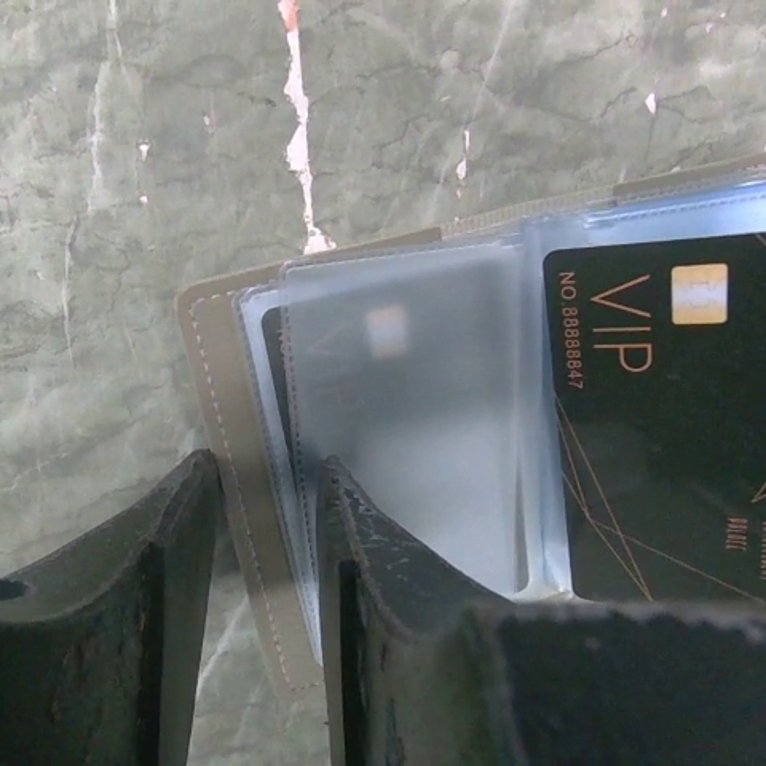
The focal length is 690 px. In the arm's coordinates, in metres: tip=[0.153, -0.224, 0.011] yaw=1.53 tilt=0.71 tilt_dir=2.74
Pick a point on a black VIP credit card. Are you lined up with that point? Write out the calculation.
Black VIP credit card: pixel (720, 415)
Going straight down, the gripper lands at: (259, 460)
Error right in the image ≈ 0.076 m
Error up in the image ≈ 0.018 m
Image right, in the arm's axes = (cos(yaw), sin(yaw)) = (cos(1.53), sin(1.53)) = (0.041, 0.999)
Image up, in the arm's axes = (-sin(yaw), cos(yaw)) = (-0.999, 0.041)
Move = error right × image right + error up × image up = 0.076 × (0.041, 0.999) + 0.018 × (-0.999, 0.041) = (-0.015, 0.077) m
Goal = tip + move = (0.153, -0.224) + (-0.015, 0.077) = (0.138, -0.147) m
Length of the move = √((-0.015)² + 0.077²) = 0.078 m
Lined up (within 0.02 m)? 0.078 ≥ 0.02, so no
